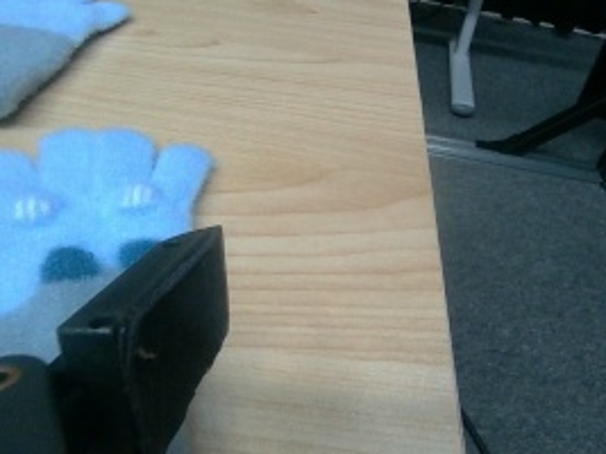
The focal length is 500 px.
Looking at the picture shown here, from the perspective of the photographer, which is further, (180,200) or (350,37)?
(350,37)

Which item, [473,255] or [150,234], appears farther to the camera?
[473,255]

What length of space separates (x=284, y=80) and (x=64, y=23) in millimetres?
102

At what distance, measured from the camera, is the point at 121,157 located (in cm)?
17.8

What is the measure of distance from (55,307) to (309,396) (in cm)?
6.6

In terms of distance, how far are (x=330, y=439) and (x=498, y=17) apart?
7.342 ft

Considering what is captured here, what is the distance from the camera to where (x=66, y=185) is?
0.166 metres

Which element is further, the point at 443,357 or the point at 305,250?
the point at 305,250

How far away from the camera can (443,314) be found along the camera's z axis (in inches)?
5.83

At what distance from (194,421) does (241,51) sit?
0.197 m

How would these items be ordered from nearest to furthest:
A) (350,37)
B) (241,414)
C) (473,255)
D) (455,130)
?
1. (241,414)
2. (350,37)
3. (473,255)
4. (455,130)

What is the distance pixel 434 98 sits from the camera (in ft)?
4.755

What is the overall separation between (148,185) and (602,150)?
4.864ft

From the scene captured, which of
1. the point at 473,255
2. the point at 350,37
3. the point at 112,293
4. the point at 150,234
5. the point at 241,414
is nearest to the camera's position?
the point at 112,293

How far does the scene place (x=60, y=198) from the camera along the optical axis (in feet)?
0.528

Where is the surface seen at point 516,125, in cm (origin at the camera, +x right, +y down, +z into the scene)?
(62.9, -30.0, 138.9)

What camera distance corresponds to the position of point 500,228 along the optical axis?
1069 mm

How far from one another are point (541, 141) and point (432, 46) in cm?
68.4

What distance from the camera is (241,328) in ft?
0.464

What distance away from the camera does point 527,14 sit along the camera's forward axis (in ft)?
6.377

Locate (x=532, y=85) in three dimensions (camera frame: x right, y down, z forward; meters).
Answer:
(0.777, -0.484, 1.590)

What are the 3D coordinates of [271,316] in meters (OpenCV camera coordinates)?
(-0.009, 0.026, 0.144)

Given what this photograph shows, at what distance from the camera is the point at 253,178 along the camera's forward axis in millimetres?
189
